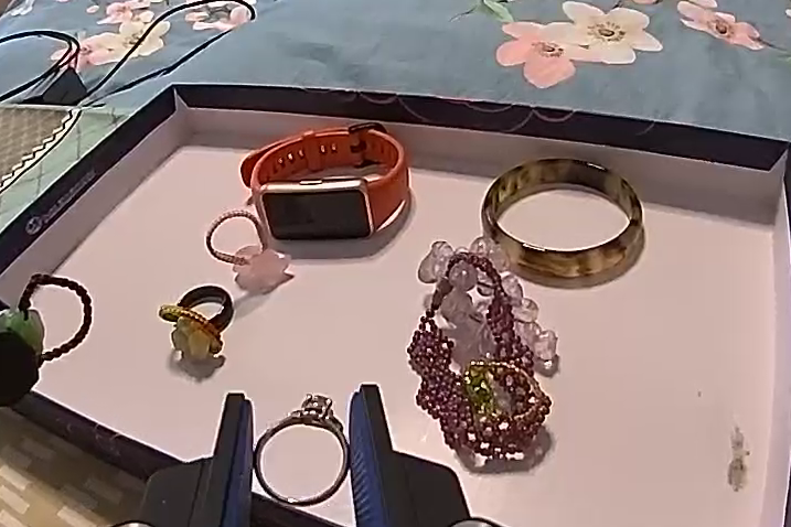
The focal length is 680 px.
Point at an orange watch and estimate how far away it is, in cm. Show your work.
Pixel: (301, 203)
Edges: (252, 195), (408, 175)
Apparent size = √((408 − 252)² + (195 − 175)²) = 157 px
Physical size ≈ 6.2 cm
Depth = focal length × physical size ÷ apparent size = 680 × 6.2 ÷ 157 = 26.9 cm
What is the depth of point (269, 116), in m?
0.329
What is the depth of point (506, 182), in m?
0.260
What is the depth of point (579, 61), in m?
0.457
